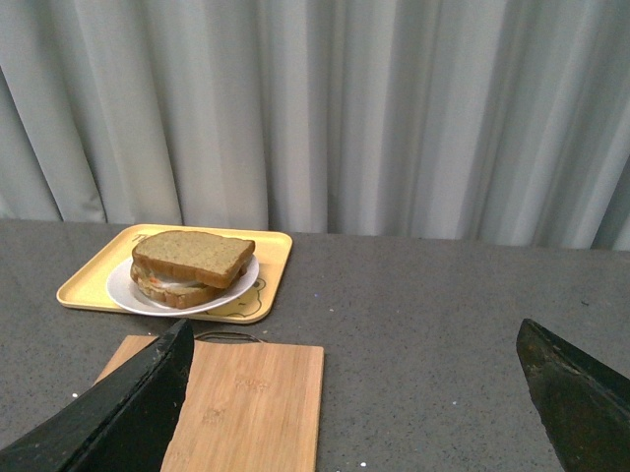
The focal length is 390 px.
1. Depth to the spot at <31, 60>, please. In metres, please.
0.587
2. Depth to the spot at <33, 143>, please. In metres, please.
0.656
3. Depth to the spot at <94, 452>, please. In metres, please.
0.062
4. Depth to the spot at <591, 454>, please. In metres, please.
0.076
